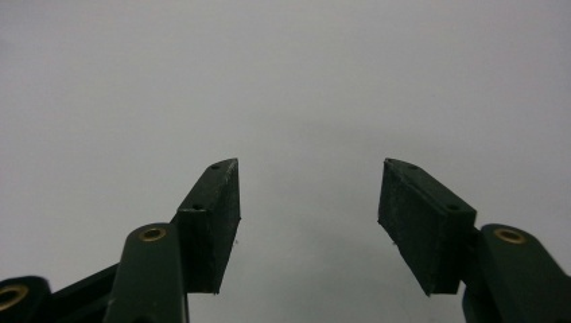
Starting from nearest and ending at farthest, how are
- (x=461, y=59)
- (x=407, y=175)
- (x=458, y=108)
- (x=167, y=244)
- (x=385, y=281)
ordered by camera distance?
(x=167, y=244)
(x=407, y=175)
(x=385, y=281)
(x=458, y=108)
(x=461, y=59)

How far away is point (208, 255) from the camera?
0.071 m

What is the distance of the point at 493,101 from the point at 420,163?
0.076 metres

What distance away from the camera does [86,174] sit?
164 mm

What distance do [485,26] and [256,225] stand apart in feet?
0.810

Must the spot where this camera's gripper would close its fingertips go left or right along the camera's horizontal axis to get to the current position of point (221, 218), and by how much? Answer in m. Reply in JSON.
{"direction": "left", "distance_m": 0.026}

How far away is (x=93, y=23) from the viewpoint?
0.875ft

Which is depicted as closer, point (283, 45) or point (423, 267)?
point (423, 267)

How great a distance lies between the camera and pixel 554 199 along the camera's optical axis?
144 millimetres

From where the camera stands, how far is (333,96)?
7.66 inches

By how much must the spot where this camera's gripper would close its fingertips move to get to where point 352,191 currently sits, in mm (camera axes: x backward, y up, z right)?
(-39, -9, 26)

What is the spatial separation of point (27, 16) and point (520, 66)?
0.425 m

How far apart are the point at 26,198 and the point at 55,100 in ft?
0.269

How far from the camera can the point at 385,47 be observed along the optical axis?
8.87 inches

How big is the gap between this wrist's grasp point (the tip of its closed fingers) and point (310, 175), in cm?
4.6

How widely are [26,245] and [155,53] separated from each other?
0.524 ft

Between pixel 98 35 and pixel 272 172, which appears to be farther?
pixel 98 35

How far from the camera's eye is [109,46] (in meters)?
0.242

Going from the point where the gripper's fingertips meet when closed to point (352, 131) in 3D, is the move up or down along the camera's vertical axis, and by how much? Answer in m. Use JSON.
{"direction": "up", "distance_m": 0.025}

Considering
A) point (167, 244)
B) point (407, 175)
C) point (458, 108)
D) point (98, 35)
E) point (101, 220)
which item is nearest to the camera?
point (167, 244)

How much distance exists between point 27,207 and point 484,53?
30.9 centimetres

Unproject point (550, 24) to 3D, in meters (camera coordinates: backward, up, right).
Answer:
(-0.235, 0.110, 0.214)

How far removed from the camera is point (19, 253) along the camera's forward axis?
0.452ft

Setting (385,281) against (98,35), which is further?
(98,35)

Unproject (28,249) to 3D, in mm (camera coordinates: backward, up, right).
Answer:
(-139, -42, -122)

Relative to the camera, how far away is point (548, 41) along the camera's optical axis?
0.222 m

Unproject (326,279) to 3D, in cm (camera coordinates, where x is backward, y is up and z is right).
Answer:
(-12.6, -5.1, 1.8)
